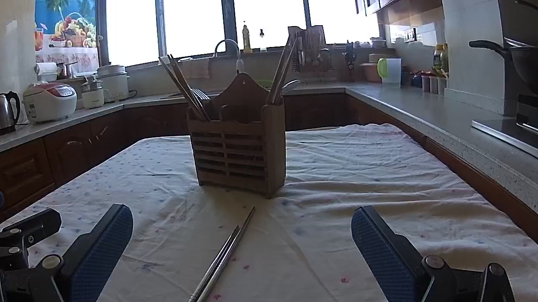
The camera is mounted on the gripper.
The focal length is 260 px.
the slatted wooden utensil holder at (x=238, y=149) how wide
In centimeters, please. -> About 15.3 centimeters.
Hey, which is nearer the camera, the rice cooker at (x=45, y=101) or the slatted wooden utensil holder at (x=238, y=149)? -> The slatted wooden utensil holder.
